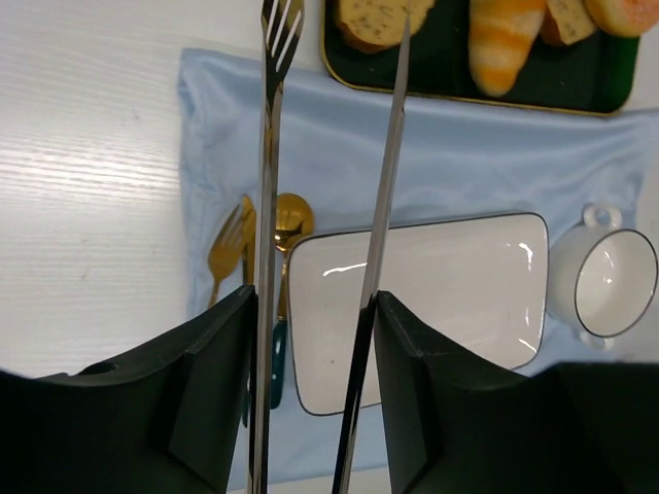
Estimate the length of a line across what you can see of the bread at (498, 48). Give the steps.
Actual size ≈ 4.9 cm
Opposite edges: (469, 48), (530, 48)
Apparent size = 530 − 469 = 61 px
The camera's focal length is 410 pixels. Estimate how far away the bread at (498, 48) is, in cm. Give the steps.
Distance = focal length × actual size ÷ apparent size = 410 × 4.9 ÷ 61 = 32.9 cm
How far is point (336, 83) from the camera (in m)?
0.297
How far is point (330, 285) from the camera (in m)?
0.329
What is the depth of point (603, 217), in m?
0.389
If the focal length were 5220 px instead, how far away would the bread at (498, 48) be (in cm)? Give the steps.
Distance = focal length × actual size ÷ apparent size = 5220 × 4.9 ÷ 61 = 419.3 cm
